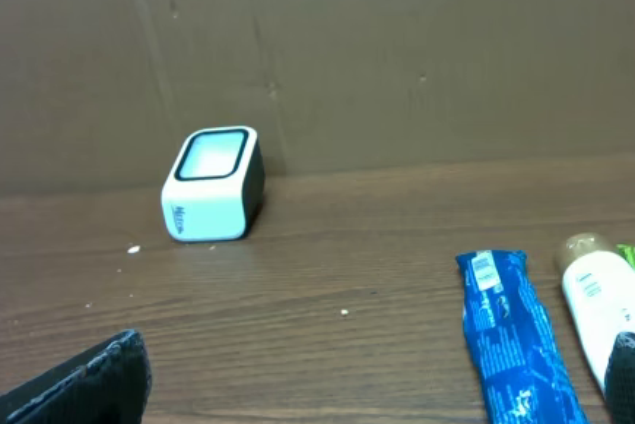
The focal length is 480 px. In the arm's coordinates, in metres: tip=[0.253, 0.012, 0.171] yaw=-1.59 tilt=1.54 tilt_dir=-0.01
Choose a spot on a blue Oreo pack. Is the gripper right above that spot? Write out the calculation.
Blue Oreo pack: at (533, 410)
Spot straight below the gripper: below the image
Offset right in the image ≈ 0.068 m
Offset up in the image ≈ 0.101 m
Image right, in the arm's axes = (cos(yaw), sin(yaw)) = (cos(-1.59), sin(-1.59)) = (-0.019, -1.000)
Image up, in the arm's axes = (-sin(yaw), cos(yaw)) = (1.000, -0.019)
Move = offset right · image right + offset up · image up = 0.068 · (-0.019, -1.000) + 0.101 · (1.000, -0.019) = (0.100, -0.070) m
Target = tip + move = (0.253, 0.012) + (0.100, -0.070) = (0.353, -0.058) m
Length of the move = √(0.100² + (-0.070)²) = 0.122 m
Lined up (within 0.02 m)? 0.122 ≥ 0.02, so no
